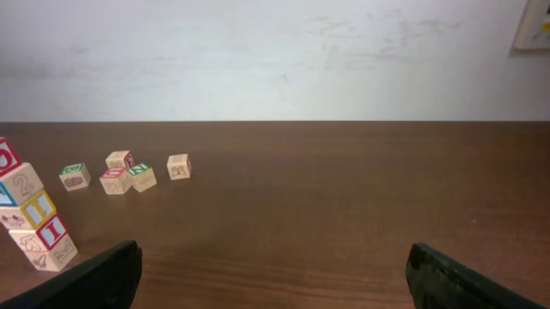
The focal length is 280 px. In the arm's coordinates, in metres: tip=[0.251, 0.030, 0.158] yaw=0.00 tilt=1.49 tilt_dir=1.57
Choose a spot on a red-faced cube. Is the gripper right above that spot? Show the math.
Red-faced cube: at (115, 179)
Where the gripper would land: below the picture
Error right in the picture: about -0.244 m
Error up in the picture: about 0.273 m
Picture right, in the arm's axes = (cos(yaw), sin(yaw)) = (cos(0.00), sin(0.00)) = (1.000, 0.000)
Picture up, in the arm's axes = (-sin(yaw), cos(yaw)) = (0.000, 1.000)
Move = error right * picture right + error up * picture up = -0.244 * (1.000, 0.000) + 0.273 * (0.000, 1.000) = (-0.244, 0.273) m
Goal = tip + move = (0.251, 0.030) + (-0.244, 0.273) = (0.007, 0.303) m
Length of the move = sqrt((-0.244)^2 + 0.273^2) = 0.366 m
Lined up (within 0.02 m)? 0.366 >= 0.02, so no
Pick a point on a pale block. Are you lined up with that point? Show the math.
Pale block: at (178, 164)
Where the gripper would land: below the picture
Error right in the picture: about -0.158 m
Error up in the picture: about 0.305 m
Picture right, in the arm's axes = (cos(yaw), sin(yaw)) = (cos(0.00), sin(0.00)) = (1.000, 0.000)
Picture up, in the arm's axes = (-sin(yaw), cos(yaw)) = (0.000, 1.000)
Move = error right * picture right + error up * picture up = -0.158 * (1.000, 0.000) + 0.305 * (0.000, 1.000) = (-0.158, 0.305) m
Goal = tip + move = (0.251, 0.030) + (-0.158, 0.305) = (0.093, 0.335) m
Length of the move = sqrt((-0.158)^2 + 0.305^2) = 0.343 m
Lined up (within 0.02 m)? 0.343 >= 0.02, so no
